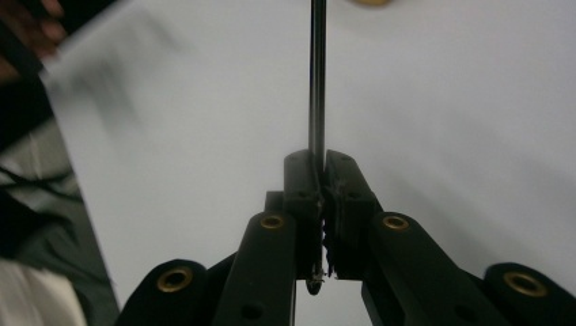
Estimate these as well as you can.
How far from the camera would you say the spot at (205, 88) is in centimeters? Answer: Roughly 30.4 cm from the viewpoint.
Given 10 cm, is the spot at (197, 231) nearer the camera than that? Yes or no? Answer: no
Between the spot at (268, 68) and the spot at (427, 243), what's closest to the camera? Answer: The spot at (427, 243) is the nearer one.
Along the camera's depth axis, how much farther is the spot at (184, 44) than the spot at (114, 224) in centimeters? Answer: My estimate is 9.6 cm.
